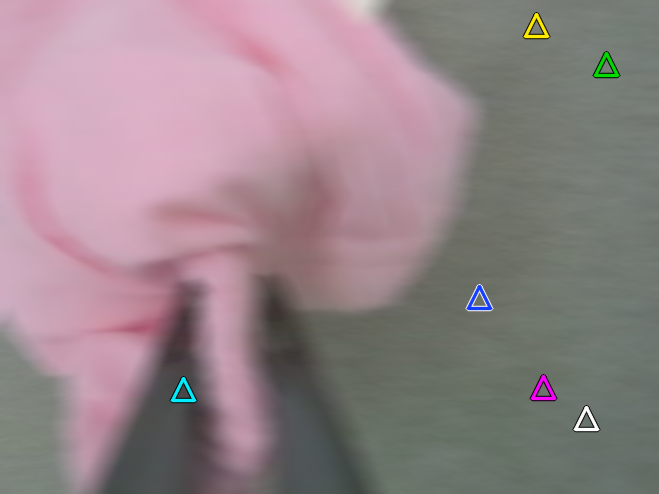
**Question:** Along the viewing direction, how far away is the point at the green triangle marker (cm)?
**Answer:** approximately 18.0 centimetres

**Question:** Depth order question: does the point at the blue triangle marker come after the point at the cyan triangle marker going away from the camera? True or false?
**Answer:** true

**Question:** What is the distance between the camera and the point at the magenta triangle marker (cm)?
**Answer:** approximately 16.3 centimetres

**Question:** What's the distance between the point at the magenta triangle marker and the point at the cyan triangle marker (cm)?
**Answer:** approximately 12.4 centimetres

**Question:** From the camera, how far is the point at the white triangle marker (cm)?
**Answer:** approximately 16.1 centimetres

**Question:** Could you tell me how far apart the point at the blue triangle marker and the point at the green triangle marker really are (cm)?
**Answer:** approximately 8.9 centimetres

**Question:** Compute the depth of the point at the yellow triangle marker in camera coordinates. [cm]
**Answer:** approximately 18.4 centimetres

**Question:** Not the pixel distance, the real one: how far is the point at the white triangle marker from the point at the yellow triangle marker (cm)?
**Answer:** approximately 12.8 centimetres

